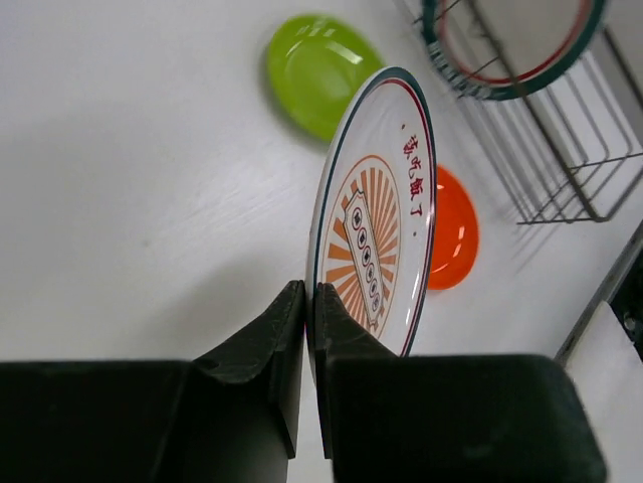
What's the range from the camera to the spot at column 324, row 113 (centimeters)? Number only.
41.6
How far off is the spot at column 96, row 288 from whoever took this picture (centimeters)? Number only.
29.7
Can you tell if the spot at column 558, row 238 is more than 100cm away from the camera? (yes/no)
no
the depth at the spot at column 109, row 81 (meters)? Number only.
0.327
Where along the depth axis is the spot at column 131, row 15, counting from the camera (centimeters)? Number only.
34.5
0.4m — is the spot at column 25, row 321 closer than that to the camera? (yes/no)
yes
